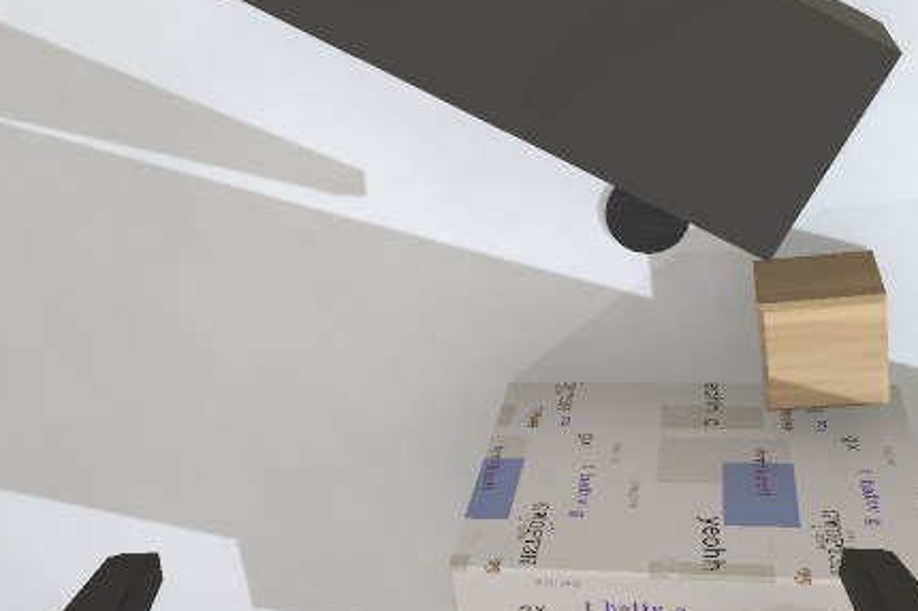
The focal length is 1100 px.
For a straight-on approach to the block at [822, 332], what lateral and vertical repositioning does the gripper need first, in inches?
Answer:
2.7in right, 0.2in up
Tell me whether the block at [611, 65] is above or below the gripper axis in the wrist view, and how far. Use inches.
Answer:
2.3in up
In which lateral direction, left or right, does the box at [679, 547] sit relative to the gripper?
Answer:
Right
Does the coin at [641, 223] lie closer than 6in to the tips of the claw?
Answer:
Yep
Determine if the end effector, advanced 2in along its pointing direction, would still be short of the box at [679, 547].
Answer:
Nope
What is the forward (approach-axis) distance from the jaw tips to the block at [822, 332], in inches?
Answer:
2.9in
